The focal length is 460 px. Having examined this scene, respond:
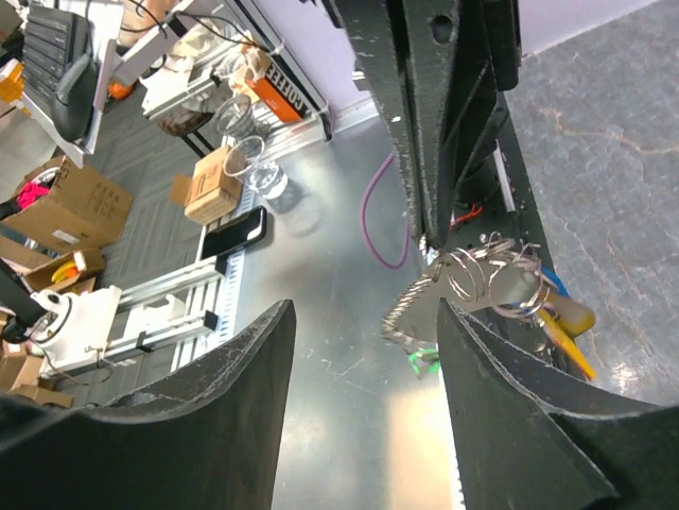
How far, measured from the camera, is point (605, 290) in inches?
18.85

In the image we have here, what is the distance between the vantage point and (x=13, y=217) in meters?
2.727

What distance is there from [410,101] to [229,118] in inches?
35.77

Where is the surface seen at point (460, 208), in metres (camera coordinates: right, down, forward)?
(0.169, -0.064, 0.623)

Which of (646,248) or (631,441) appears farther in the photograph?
(646,248)

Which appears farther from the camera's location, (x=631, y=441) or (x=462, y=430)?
(x=462, y=430)

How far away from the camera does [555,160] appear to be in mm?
594

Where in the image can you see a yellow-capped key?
[571, 319]

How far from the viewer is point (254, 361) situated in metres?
0.098

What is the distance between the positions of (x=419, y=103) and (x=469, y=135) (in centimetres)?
4.5

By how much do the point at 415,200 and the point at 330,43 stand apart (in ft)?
2.301

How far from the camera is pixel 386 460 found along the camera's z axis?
51.3 cm

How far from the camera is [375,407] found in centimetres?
55.2

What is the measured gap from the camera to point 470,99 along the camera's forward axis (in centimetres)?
18.3

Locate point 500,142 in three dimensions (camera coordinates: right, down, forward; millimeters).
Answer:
(238, -165, 659)

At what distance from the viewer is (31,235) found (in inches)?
111.78

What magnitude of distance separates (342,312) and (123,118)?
3.936 meters

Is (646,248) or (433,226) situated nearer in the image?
(433,226)
